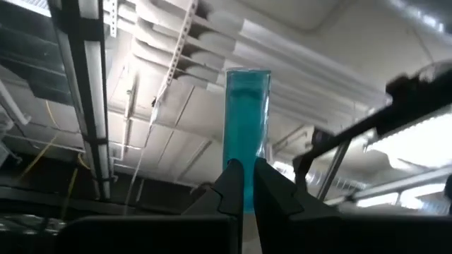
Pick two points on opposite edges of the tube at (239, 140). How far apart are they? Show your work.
Real size ≈ 1.9 cm
Edge pixels: (223, 139), (264, 142)
Size in the image = √((264 - 223)² + (142 - 139)²) = 41 px
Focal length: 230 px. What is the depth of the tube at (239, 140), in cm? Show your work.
Depth = focal length × real size / size in the image = 230 × 1.9 / 41 = 10.7 cm
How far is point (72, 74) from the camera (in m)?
1.209
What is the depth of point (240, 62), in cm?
152.9
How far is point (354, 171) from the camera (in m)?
3.767
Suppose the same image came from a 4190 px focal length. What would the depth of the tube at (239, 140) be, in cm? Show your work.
Depth = focal length × real size / size in the image = 4190 × 1.9 / 41 = 194.2 cm
